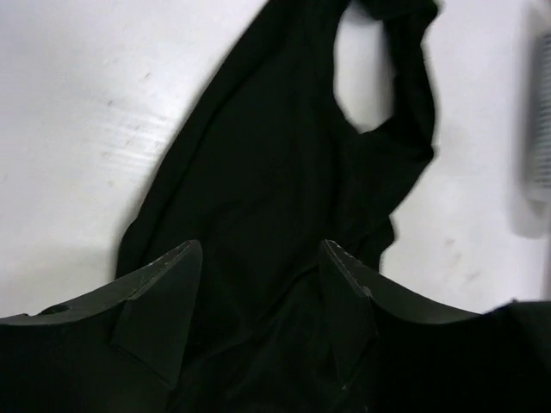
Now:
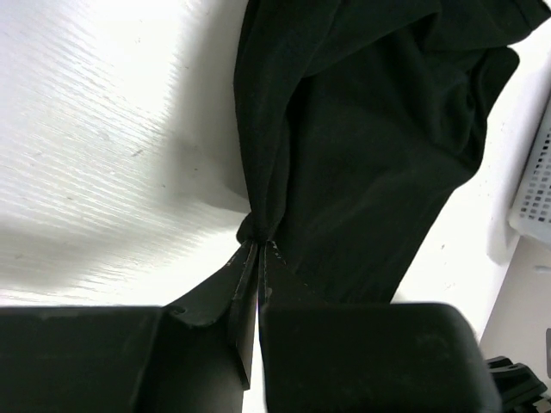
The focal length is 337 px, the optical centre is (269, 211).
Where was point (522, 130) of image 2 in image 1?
[511, 106]
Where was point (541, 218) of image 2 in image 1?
out of view
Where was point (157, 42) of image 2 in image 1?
[127, 180]
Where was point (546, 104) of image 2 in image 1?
[534, 71]
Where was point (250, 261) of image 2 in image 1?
on the gripper
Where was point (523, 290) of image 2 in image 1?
out of view
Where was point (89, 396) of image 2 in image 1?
on the gripper
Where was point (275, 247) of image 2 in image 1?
on the gripper
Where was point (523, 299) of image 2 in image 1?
out of view
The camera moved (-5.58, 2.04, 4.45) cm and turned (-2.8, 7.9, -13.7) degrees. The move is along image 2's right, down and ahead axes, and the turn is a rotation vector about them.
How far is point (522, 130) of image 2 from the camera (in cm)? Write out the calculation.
In image 1: (511, 106)
Lens distortion: small
Corrected for the turn = (511, 106) rotated by (2.8, -7.9, 13.7) degrees = (467, 149)
Disparity in x = 467 - 522 = -55 px
Pixels from centre = 467 - 269 = 198 px
Depth = (focal length * move right - pixels from centre * move ahead) / disparity = (337 * (-5.58) - 198 * 4.45) / (-55) = (-1880.46 - 881.1) / (-55) = -2761.56 / (-55) = 50.2 cm
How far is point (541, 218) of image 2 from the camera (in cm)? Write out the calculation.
In image 1: out of view, so can't triangulate
Estimated depth ≈ 50.9 cm
